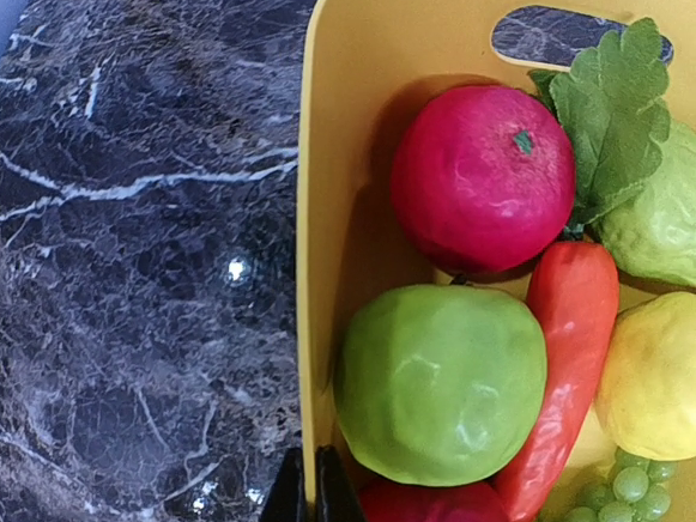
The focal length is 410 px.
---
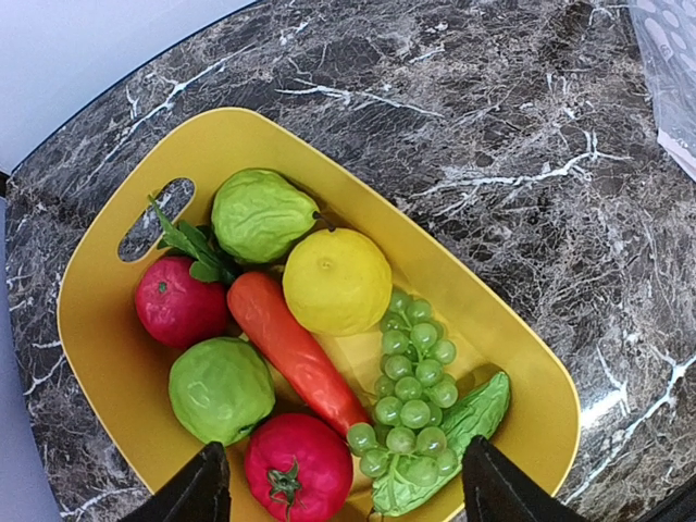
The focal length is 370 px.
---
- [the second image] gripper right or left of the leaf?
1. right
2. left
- 1. right
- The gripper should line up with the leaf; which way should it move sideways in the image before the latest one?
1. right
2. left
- 1. right
